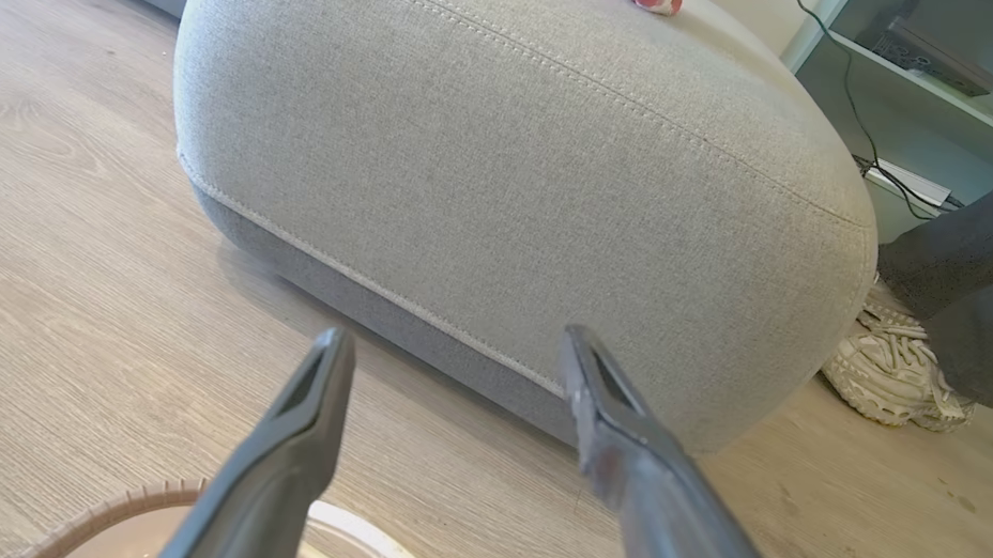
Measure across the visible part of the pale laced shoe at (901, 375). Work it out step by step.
Real size ≈ 14.6 cm
Edges: (864, 416), (928, 346)
Apparent size = √((928 - 864)² + (416 - 346)²) = 95 px
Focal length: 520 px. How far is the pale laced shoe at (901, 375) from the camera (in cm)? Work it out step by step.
Distance from the camera = focal length · real size / apparent size = 520 · 14.6 / 95 = 79.9 cm
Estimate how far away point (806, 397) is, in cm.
78.4
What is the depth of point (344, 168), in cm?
39.9
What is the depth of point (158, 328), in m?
0.481
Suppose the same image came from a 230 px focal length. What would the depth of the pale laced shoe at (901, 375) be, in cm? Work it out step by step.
Distance from the camera = focal length · real size / apparent size = 230 · 14.6 / 95 = 35.3 cm
